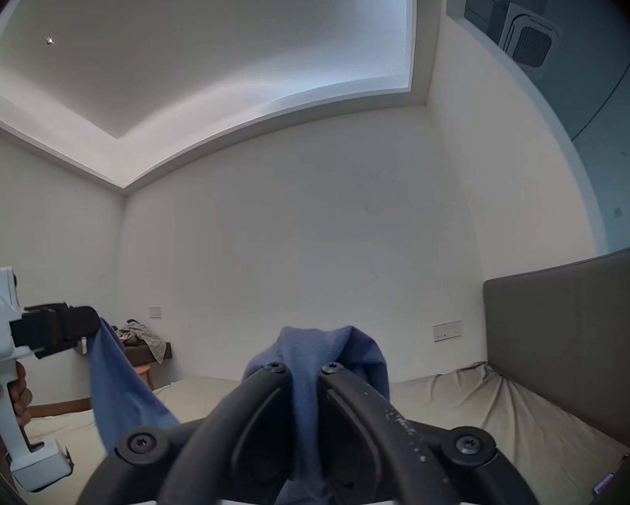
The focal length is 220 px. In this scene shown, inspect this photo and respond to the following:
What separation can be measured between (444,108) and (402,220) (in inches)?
33.83

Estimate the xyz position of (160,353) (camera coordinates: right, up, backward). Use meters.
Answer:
(-1.213, -0.794, -1.359)

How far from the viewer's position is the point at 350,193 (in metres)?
1.392

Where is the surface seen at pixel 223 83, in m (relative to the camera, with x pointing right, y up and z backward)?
(-0.746, 1.397, -1.387)

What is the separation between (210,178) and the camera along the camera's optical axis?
1.700m

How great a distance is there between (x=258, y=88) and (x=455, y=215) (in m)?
1.804

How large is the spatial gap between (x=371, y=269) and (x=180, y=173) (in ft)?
6.351

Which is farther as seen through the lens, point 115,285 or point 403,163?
point 115,285

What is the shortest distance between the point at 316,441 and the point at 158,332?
2.108 m

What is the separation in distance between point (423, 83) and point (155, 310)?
2.834 metres

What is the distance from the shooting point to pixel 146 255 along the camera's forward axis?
1.741 m

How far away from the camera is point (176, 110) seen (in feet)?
4.981

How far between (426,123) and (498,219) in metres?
0.943

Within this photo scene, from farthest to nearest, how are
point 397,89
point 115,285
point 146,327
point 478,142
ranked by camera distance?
point 115,285 → point 146,327 → point 397,89 → point 478,142

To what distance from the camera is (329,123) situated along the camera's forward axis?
5.070 ft

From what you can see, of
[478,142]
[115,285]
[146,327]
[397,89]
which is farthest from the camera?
[115,285]

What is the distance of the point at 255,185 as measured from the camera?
5.161 feet

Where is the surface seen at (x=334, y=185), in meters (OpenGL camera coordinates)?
(0.128, 0.443, -1.429)

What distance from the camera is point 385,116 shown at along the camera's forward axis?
145.7cm

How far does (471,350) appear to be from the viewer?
102.9 cm

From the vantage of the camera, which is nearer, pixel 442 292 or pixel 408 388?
pixel 408 388

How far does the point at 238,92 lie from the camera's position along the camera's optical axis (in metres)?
1.512

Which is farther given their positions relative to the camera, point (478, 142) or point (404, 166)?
point (404, 166)
